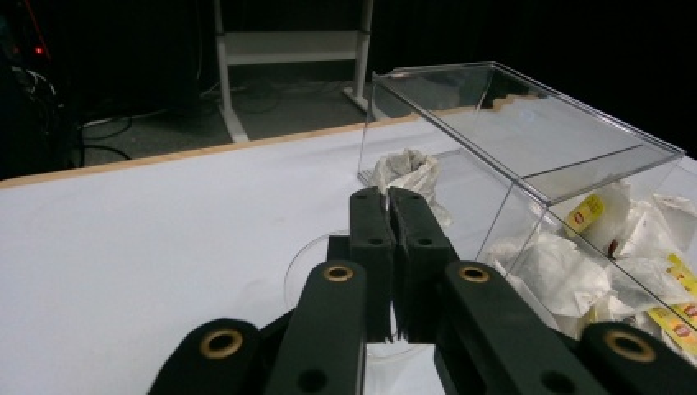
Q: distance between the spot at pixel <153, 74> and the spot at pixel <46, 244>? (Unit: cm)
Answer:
Roughly 144.9cm in a straight line.
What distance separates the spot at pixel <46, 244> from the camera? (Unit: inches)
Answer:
The depth is 10.5in.
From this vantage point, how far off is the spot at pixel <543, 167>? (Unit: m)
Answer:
Roughly 0.348m.
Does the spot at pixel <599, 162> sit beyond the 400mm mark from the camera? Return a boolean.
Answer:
False
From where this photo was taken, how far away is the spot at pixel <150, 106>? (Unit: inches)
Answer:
I'd estimate 63.3in.
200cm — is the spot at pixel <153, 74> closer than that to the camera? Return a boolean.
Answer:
True
